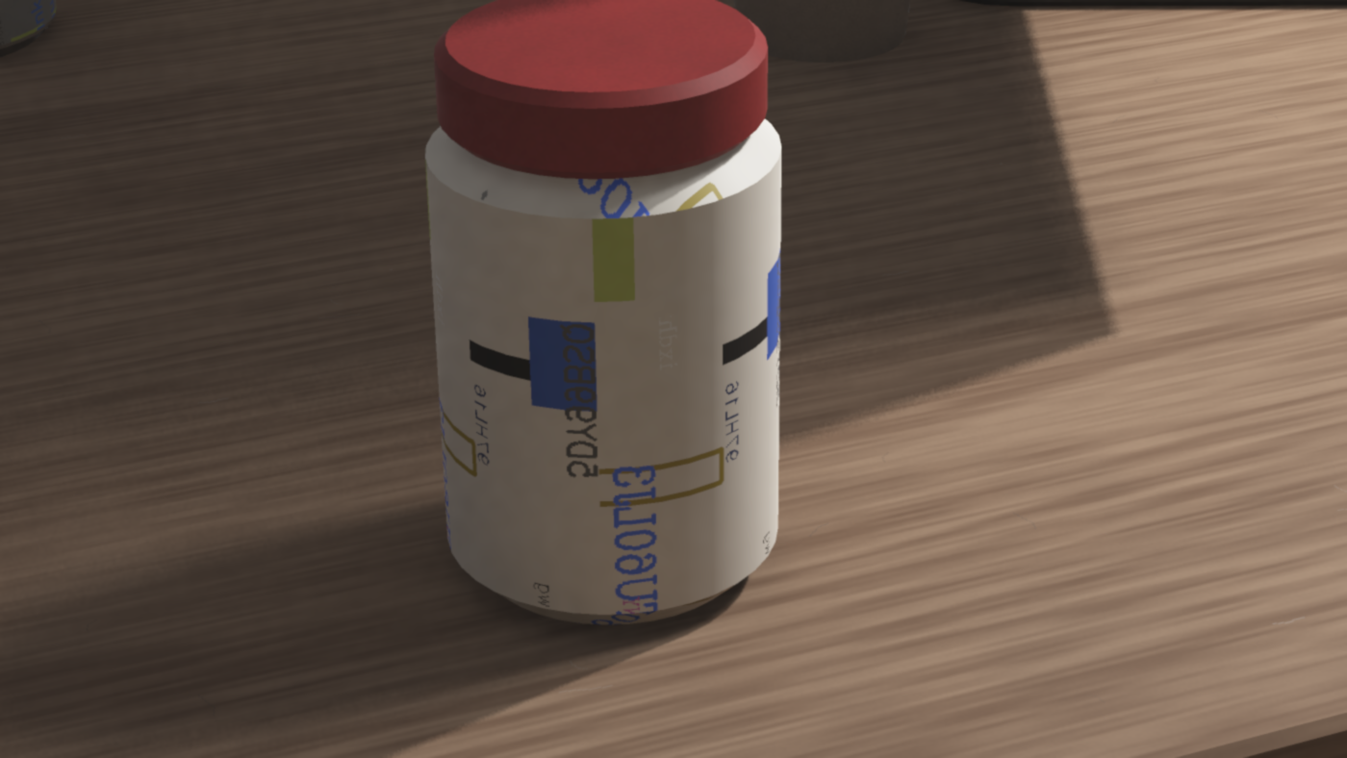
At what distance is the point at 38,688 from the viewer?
0.45 meters

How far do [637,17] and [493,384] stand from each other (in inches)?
2.64

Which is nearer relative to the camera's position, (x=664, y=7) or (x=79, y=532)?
(x=664, y=7)

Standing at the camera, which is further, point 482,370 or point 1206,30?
point 1206,30

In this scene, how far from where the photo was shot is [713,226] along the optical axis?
0.43 m

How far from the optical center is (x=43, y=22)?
728mm

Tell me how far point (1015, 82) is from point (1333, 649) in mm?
274

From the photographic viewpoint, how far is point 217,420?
1.748ft

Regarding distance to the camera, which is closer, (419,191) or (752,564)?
(752,564)

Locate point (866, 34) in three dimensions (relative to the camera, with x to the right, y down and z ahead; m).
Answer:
(0.052, -0.093, 0.709)

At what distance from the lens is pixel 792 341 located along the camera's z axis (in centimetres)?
56.2

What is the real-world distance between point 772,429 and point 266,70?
294mm

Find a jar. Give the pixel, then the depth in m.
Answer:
[606,302], 0.428 m

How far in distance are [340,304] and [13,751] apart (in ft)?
0.56

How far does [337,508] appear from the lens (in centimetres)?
50.1

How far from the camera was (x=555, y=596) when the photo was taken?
0.46 metres

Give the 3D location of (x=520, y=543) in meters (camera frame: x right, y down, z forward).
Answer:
(-0.027, 0.029, 0.454)

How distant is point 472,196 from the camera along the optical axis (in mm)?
428
